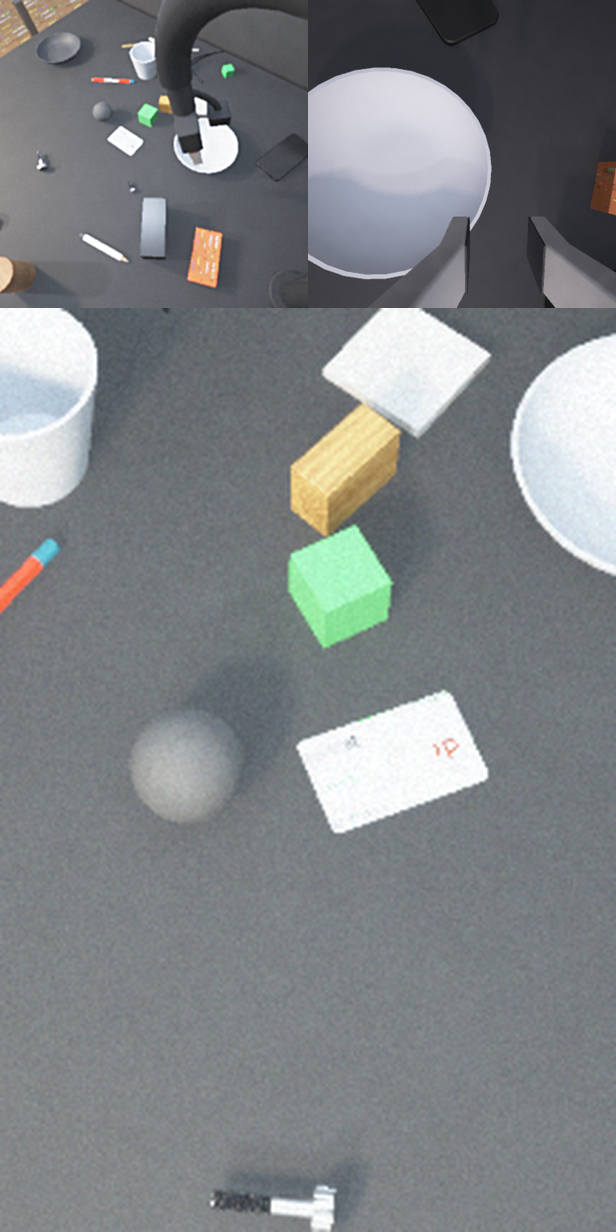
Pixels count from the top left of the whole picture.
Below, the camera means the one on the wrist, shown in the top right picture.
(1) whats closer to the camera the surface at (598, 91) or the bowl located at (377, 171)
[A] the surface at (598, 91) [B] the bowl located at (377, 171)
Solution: [B]
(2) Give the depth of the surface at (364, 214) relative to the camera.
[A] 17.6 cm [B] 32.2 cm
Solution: [A]
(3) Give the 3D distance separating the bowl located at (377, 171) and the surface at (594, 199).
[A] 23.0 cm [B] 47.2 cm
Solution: [A]
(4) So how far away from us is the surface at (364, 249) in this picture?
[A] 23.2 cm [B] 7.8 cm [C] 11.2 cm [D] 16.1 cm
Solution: [D]
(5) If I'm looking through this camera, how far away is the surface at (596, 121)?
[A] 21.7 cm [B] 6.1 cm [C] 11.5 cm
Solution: [A]
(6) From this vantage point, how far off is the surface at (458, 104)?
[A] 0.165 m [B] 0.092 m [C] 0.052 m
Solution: [A]
